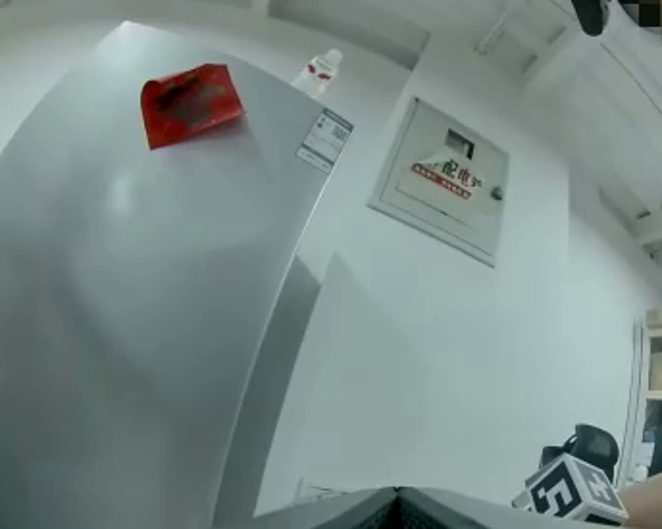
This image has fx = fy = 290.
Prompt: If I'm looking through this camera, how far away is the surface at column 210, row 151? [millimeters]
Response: Around 447 millimeters.

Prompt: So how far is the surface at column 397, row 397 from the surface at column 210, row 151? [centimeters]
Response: Around 67.6 centimeters.

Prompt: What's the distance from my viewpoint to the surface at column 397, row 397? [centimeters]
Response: Around 69.7 centimeters.

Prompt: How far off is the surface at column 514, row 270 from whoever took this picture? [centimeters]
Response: Around 90.7 centimeters.

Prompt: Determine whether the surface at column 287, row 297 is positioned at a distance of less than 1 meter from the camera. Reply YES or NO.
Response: YES.

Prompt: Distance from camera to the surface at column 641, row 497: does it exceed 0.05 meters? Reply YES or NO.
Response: YES.

